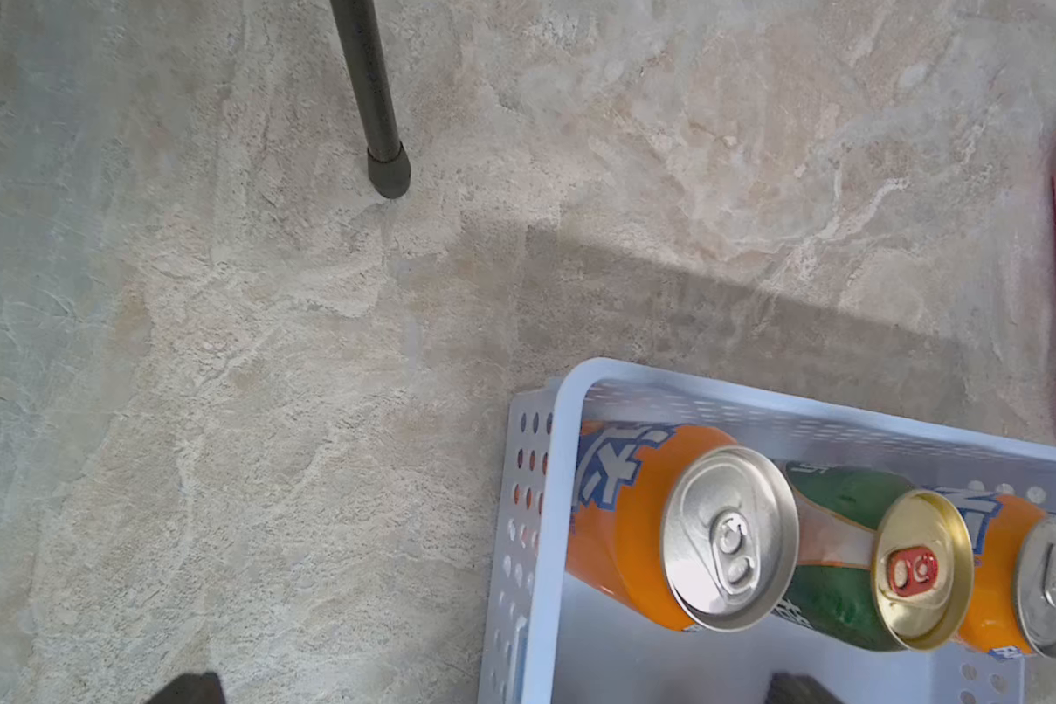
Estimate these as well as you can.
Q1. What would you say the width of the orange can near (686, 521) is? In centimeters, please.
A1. 7.3 cm

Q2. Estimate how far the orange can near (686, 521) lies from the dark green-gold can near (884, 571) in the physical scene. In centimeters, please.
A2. 8.7 cm

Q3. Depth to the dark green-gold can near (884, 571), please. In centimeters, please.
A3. 20.7 cm

